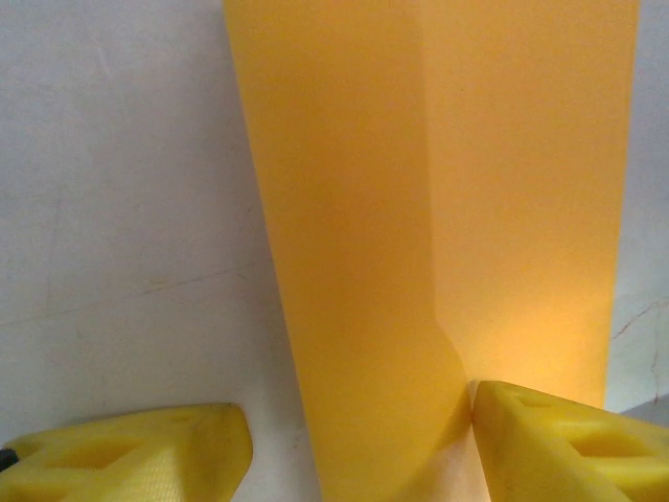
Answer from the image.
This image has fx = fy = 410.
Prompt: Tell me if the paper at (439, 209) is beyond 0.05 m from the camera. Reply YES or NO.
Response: YES

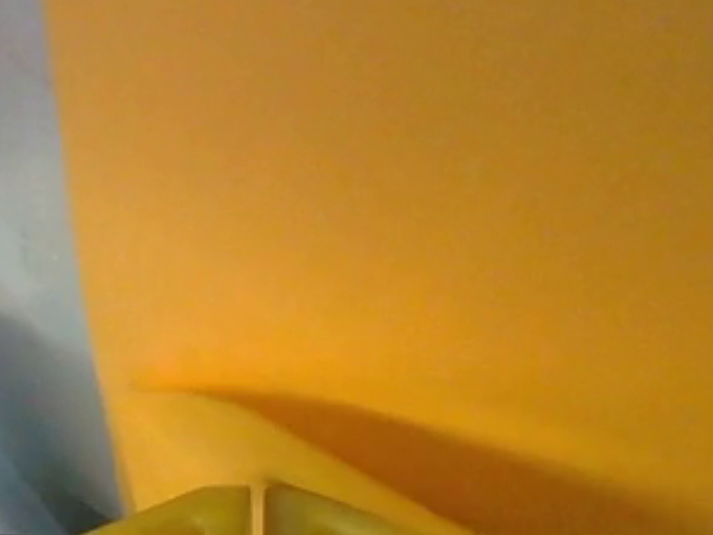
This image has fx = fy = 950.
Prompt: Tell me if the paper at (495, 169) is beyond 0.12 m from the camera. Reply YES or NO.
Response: NO

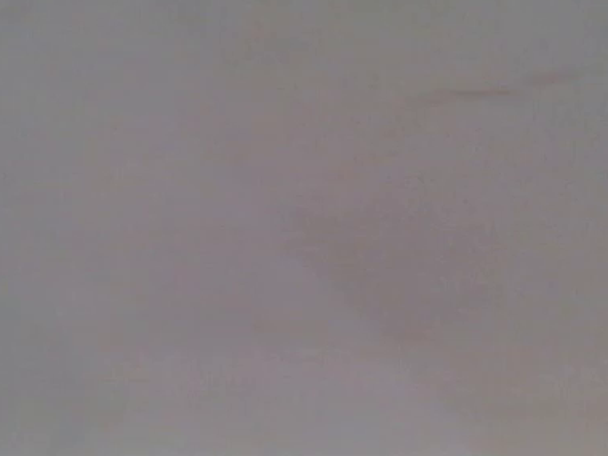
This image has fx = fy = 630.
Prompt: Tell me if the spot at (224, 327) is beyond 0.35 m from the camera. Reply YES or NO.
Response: NO

